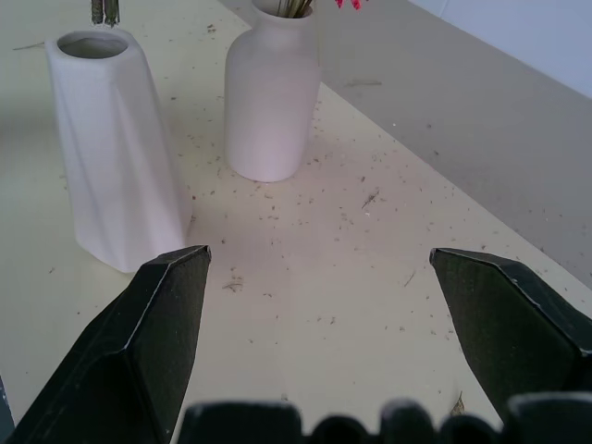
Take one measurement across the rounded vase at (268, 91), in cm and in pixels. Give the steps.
Physical size ≈ 7.4 cm
Opposite edges: (225, 91), (317, 91)
Apparent size = 317 − 225 = 92 px
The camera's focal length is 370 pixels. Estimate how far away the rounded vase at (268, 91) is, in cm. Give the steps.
Distance = focal length × physical size ÷ apparent size = 370 × 7.4 ÷ 92 = 29.8 cm
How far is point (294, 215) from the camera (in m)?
0.324
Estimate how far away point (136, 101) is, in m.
0.181
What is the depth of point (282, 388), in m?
0.228
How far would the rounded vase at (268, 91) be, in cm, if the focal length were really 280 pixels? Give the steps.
Distance = focal length × physical size ÷ apparent size = 280 × 7.4 ÷ 92 = 22.5 cm
